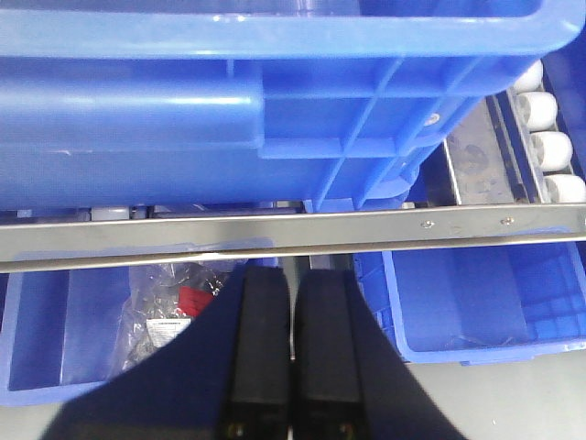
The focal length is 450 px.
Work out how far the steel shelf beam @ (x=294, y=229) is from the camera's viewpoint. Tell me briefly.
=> The camera is 29 cm from the steel shelf beam @ (x=294, y=229).
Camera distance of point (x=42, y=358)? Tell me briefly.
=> The depth is 66 cm.
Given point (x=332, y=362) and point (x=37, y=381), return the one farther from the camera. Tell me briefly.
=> Point (x=37, y=381) lies farther out.
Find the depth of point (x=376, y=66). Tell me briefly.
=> The camera is 16 cm from point (x=376, y=66).
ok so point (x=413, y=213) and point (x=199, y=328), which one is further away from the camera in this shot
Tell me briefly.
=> Point (x=413, y=213) is the farther one.
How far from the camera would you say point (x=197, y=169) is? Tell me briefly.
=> Point (x=197, y=169) sits about 22 cm away.
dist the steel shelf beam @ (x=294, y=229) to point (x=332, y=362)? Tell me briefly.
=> It comes to 21 cm.
